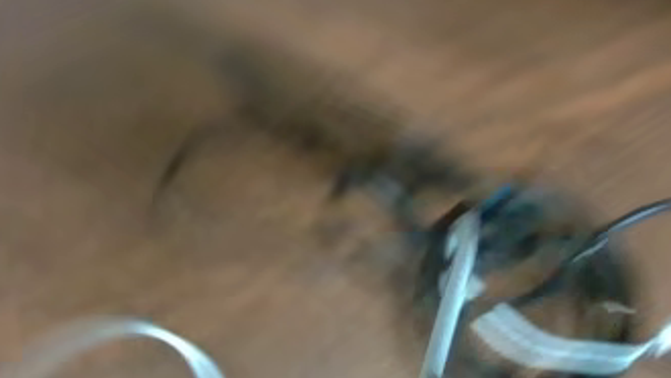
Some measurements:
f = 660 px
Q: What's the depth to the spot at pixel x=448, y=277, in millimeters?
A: 342 mm.
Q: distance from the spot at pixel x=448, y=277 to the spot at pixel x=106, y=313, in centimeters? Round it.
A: 17 cm.
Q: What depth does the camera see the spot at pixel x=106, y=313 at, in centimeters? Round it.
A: 33 cm.
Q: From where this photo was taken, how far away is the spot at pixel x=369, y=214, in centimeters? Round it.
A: 35 cm.
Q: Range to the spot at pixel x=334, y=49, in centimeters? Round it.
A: 38 cm.
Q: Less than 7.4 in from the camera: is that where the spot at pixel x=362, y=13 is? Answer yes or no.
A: No.
